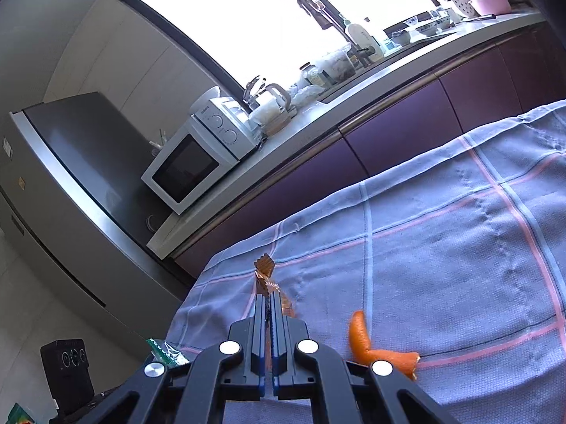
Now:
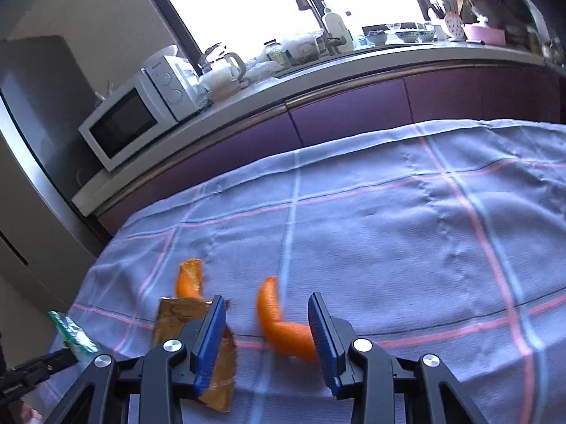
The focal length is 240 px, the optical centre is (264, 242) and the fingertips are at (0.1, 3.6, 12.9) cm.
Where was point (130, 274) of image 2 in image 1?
[223, 315]
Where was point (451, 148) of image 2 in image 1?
[499, 155]
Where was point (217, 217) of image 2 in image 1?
[300, 256]
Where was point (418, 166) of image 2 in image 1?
[473, 183]
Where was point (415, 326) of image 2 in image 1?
[479, 341]
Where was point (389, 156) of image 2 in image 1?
[445, 176]
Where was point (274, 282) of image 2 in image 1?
[362, 315]
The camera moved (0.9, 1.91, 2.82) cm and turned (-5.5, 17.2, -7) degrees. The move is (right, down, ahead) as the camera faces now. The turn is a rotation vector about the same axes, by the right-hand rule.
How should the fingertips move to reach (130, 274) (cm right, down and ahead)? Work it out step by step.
Match in image 1: (223, 315)
Lens distortion: large, but it has little effect on this depth
Corrected for the turn = (223, 315) rotated by (5.5, -17.2, 7) degrees = (136, 286)
Shift in y = 286 − 274 = 12 px
Pixels from centre = 286 − 242 = 44 px
Depth = (focal length × move down − pixels from centre × move ahead) / shift = (240 × 1.91 − 44 × 2.82) / 12 = (458.4 − 124.08) / 12 = 334.32 / 12 = 27.9 cm
Right of the camera ≈ -17.8 cm
Down from the camera ≈ 4.1 cm
Offset = (right, down, depth) − fingertips = (-17.8, 4.1, 27.9) − (0.1, 3.6, 12.9) = (-17.9, 0.5, 15.0) cm
Between the fingers? no
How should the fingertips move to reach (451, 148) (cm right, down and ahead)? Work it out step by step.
Match in image 1: (499, 155)
Lens distortion: too large to triangulate
Depth ≈ 19.0 cm
Right of the camera ≈ 20.8 cm
Down from the camera ≈ -10.5 cm
Offset = (right, down, depth) − fingertips = (20.8, -10.5, 19.0) − (0.1, 3.6, 12.9) = (20.7, -14.1, 6.1) cm
Between the fingers? no
